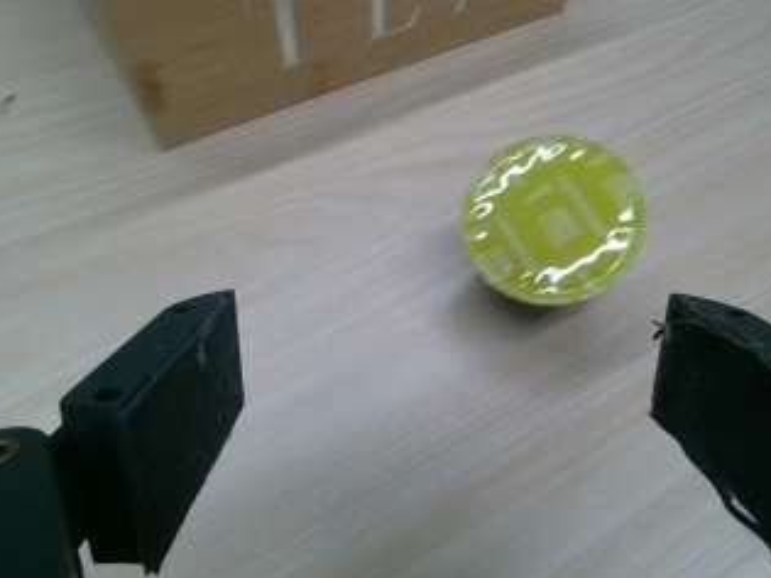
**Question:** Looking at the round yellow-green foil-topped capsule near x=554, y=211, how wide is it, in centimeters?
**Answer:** 5.3 centimeters.

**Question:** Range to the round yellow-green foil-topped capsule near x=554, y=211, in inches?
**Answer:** 6.3 inches.

